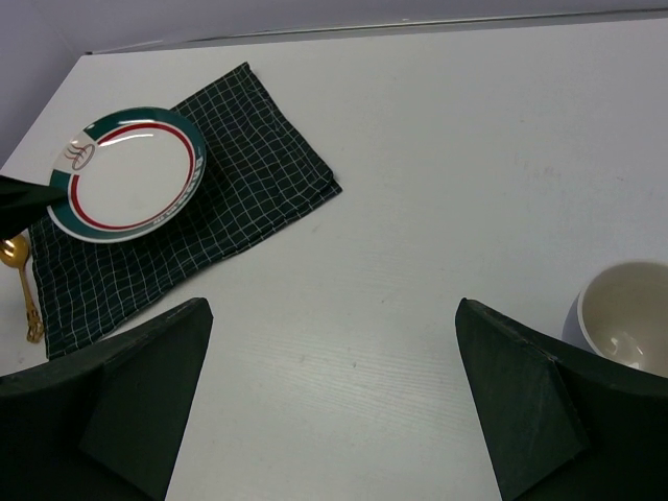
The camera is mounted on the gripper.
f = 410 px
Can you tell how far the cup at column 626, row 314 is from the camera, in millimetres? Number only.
310
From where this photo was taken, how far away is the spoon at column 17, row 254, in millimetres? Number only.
565
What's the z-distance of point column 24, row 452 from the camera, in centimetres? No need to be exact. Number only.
6
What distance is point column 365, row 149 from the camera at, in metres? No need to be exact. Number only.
0.50
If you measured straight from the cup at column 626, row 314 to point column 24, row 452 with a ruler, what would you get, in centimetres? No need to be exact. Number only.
37
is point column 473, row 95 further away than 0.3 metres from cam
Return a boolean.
true
